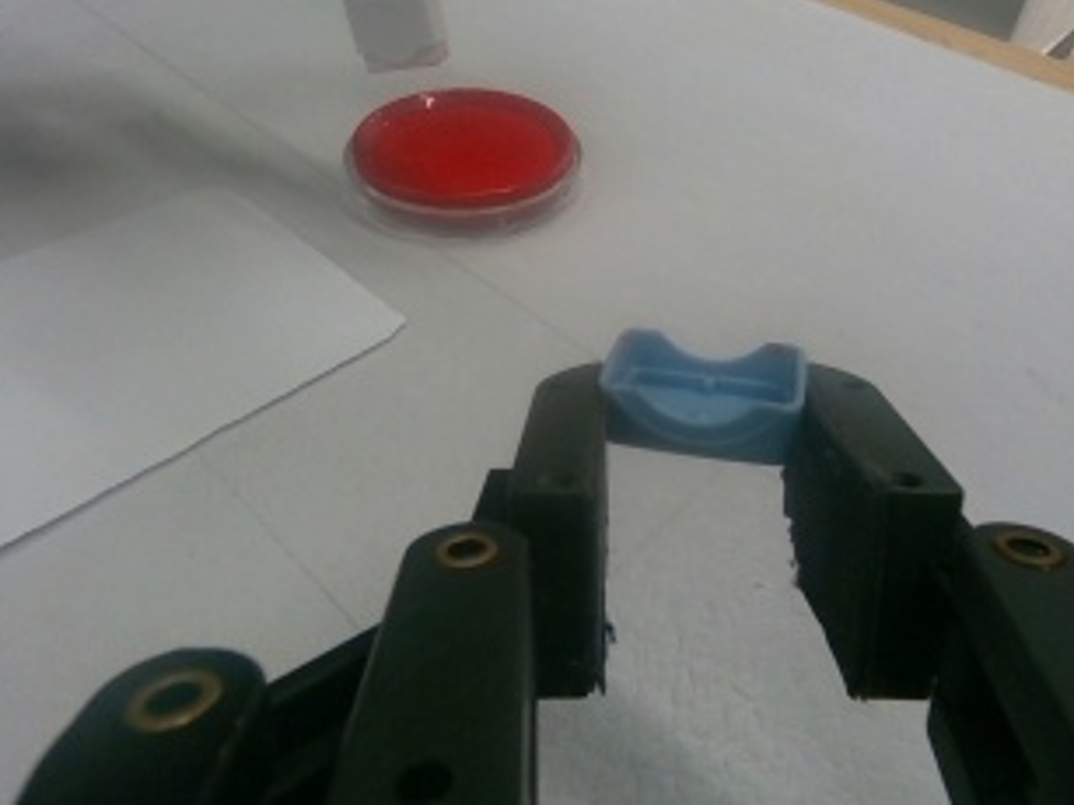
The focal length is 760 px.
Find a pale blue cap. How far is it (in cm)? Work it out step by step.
Pixel: (704, 393)
Edge pixels: (598, 385), (803, 407)
Size in pixels = sqrt((803 - 598)^2 + (407 - 385)^2) = 206 px
Physical size: about 2.3 cm
Distance = focal length * physical size / size in pixels = 760 * 2.3 / 206 = 8.5 cm
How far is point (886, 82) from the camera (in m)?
0.353
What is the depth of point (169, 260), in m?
0.227
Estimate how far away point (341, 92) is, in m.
0.308
